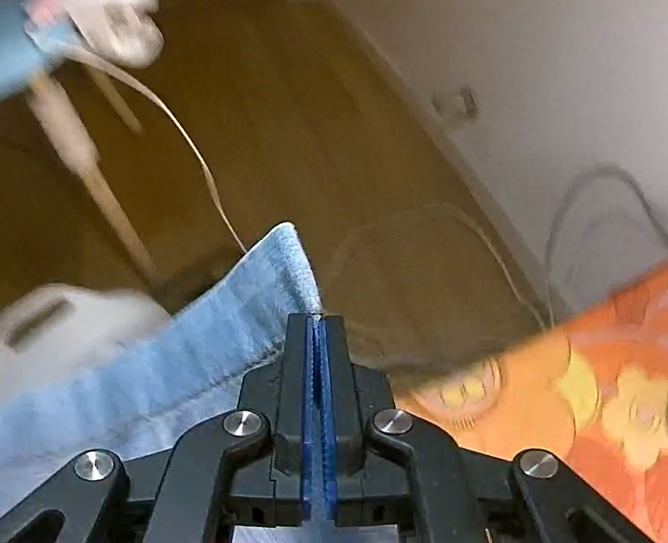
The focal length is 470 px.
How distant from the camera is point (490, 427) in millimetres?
226

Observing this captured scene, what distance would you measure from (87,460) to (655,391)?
29.7cm

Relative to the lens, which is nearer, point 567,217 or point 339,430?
point 339,430

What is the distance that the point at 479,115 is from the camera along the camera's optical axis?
70.6cm

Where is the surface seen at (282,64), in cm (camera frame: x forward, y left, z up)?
(94.7, 10.9, 44.5)

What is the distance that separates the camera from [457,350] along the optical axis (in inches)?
24.91

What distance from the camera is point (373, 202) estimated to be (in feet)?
2.503

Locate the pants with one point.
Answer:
(180, 376)

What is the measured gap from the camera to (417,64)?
82.8 cm

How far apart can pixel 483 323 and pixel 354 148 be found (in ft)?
1.263

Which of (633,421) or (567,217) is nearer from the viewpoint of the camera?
(633,421)

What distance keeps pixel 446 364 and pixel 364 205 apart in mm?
289

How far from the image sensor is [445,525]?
56mm

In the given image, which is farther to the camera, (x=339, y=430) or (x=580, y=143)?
(x=580, y=143)

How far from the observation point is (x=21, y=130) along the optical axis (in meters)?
0.784

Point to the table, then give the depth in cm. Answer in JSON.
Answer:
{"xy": [648, 407], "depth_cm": 23.1}

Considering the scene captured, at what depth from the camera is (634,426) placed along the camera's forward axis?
225 millimetres

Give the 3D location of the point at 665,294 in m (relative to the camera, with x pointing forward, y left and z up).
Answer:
(0.284, -0.242, -0.025)

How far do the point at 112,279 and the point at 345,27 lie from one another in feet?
2.694
